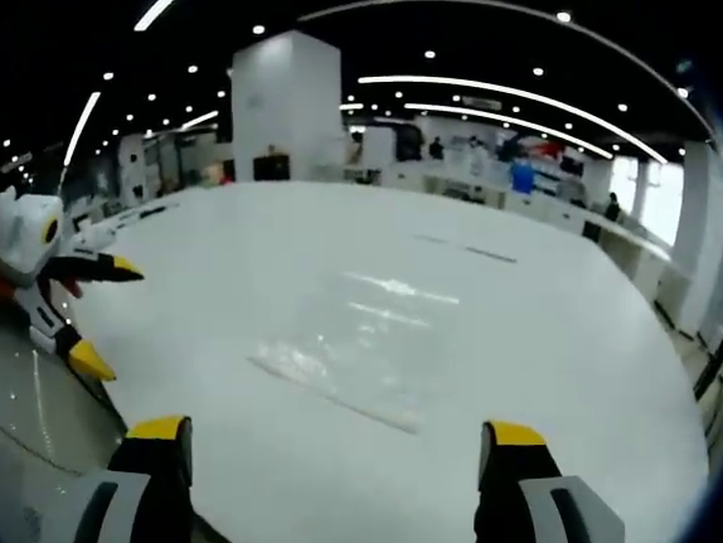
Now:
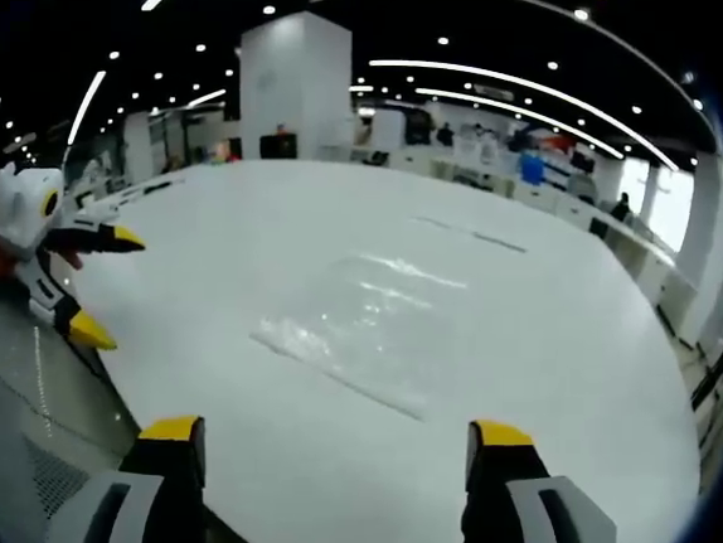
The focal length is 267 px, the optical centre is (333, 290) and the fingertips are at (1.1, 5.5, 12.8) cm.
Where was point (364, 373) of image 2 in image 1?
[359, 392]
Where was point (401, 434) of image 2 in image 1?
[397, 448]
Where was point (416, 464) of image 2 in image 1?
[412, 476]
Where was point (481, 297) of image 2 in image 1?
[475, 311]
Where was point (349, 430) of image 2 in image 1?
[346, 447]
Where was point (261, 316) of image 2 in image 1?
[258, 341]
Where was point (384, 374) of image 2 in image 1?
[380, 392]
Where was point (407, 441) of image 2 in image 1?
[403, 455]
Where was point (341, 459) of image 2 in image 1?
[339, 475]
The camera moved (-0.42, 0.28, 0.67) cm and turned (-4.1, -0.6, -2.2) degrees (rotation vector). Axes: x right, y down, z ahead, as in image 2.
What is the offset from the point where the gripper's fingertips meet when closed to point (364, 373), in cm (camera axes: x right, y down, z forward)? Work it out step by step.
Match in image 1: (359, 392)
Lens distortion: small
Without the rotation = (359, 392) rotated by (4.1, 0.6, 2.2) degrees = (358, 372)
Disparity in x = 358 - 364 = -6 px, too small to triangulate
Depth by eye: about 21.1 cm
Right of the camera: about 2.5 cm
Down from the camera: about 6.9 cm
From the fingertips = (right, down, depth) - fingertips = (2.5, 6.9, 21.1) - (1.1, 5.5, 12.8) = (1.4, 1.4, 8.3) cm
Is that point where the fingertips would close? no
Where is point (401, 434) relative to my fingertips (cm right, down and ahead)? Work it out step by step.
Match in image 1: (397, 448)
Lens distortion: too large to triangulate
Depth by eye: about 16.5 cm
Right of the camera: about 4.8 cm
Down from the camera: about 10.2 cm
From the fingertips = (right, down, depth) - fingertips = (4.8, 10.2, 16.5) - (1.1, 5.5, 12.8) = (3.7, 4.7, 3.7) cm
Is that point where the fingertips would close? no
